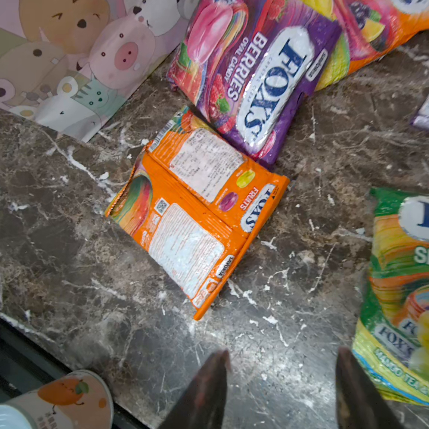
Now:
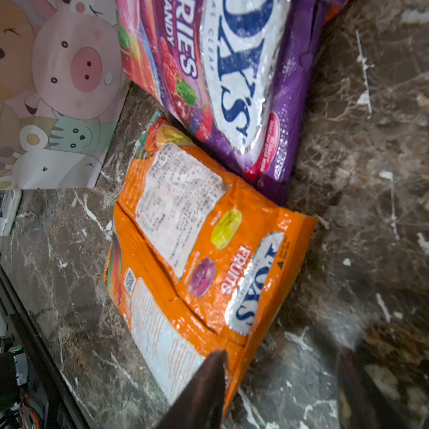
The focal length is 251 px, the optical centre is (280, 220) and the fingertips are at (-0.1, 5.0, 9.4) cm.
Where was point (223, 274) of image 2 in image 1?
[242, 200]
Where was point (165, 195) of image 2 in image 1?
[201, 157]
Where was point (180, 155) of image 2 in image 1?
[213, 137]
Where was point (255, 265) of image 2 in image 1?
[259, 197]
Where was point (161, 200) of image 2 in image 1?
[198, 159]
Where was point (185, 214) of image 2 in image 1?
[216, 169]
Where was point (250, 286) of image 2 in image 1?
[255, 207]
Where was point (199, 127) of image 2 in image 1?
[222, 124]
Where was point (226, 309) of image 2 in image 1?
[242, 218]
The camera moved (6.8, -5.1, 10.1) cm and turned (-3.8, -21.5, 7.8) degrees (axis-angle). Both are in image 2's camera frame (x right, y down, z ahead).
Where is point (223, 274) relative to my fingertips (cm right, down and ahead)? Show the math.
In image 1: (242, 200)
Lens distortion: small
Without the rotation = (242, 200) rotated by (3.8, 21.5, -7.8) degrees = (334, 182)
Disparity in x = 334 − 223 = 111 px
Pixels from centre = 334 − 280 = 54 px
Depth = (focal length × move right − pixels from centre × move ahead) ÷ disparity = (251 × 6.8 − 54 × 10.1) ÷ 111 = (1706.8 − 545.4) ÷ 111 = 1161.4 ÷ 111 = 10.5 cm
Right of the camera ≈ -2.4 cm
Down from the camera ≈ 2.1 cm
Offset = (right, down, depth) − fingertips = (-2.4, 2.1, 10.5) − (-0.1, 5.0, 9.4) = (-2.3, -2.9, 1.1) cm
Between the fingers? no
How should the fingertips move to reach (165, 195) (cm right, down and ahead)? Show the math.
In image 1: (201, 157)
Lens distortion: small
Without the rotation = (201, 157) rotated by (3.8, 21.5, -7.8) degrees = (288, 147)
Disparity in x = 288 − 165 = 123 px
Pixels from centre = 288 − 280 = 8 px
Depth = (focal length × move right − pixels from centre × move ahead) ÷ disparity = (251 × 6.8 − 8 × 10.1) ÷ 123 = (1706.8 − 80.8) ÷ 123 = 1626 ÷ 123 = 13.2 cm
Right of the camera = (x − centre x) × depth ÷ focal length = (165 − 280) × 13.2 ÷ 251 = -6.0 cm
Down from the camera = (y − centre y) × depth ÷ focal length = (195 − 220) × 13.2 ÷ 251 = -1.3 cm
Offset = (right, down, depth) − fingertips = (-6.0, -1.3, 13.2) − (-0.1, 5.0, 9.4) = (-5.9, -6.3, 3.8) cm
Between the fingers? no
